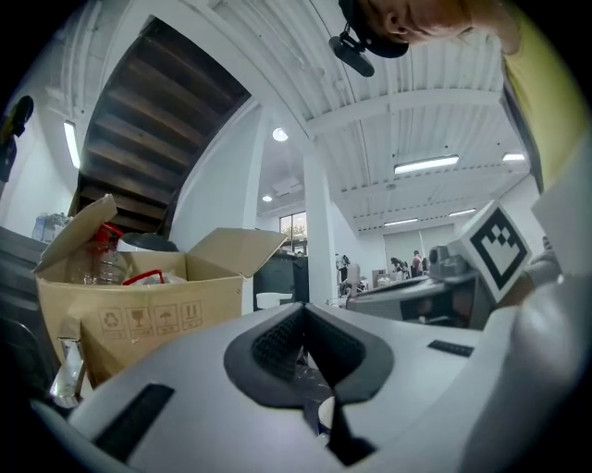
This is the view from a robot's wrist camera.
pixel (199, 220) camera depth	42.4 inches.
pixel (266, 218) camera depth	310.8 inches.
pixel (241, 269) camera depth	17.6 inches.
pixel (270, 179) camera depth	215.3 inches.
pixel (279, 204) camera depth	290.5 inches.
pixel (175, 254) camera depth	24.4 inches.
